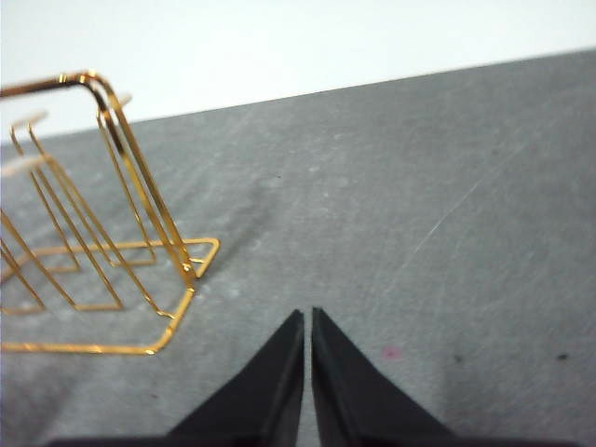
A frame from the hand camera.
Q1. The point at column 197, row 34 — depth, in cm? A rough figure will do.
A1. 69 cm

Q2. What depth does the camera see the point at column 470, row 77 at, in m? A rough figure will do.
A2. 0.60 m

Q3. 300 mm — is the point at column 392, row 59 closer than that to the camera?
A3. No

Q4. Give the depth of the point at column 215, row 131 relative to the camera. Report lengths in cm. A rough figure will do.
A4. 66 cm

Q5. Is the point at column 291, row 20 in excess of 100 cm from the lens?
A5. No

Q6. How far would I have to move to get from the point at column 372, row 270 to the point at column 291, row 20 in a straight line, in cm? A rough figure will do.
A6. 50 cm

